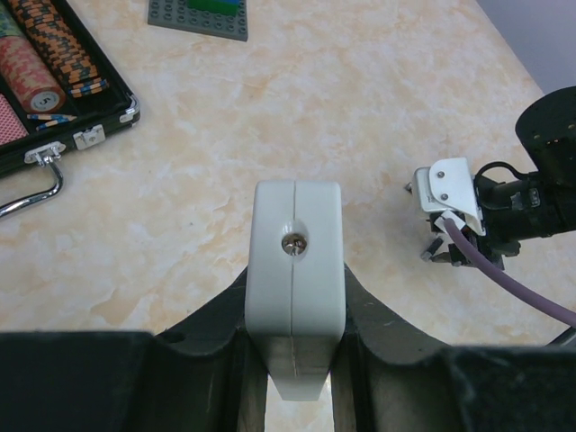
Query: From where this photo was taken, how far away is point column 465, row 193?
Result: Approx. 31.6cm
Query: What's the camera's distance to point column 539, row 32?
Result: Approx. 73.4cm
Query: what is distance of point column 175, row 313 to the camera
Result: Approx. 37.1cm
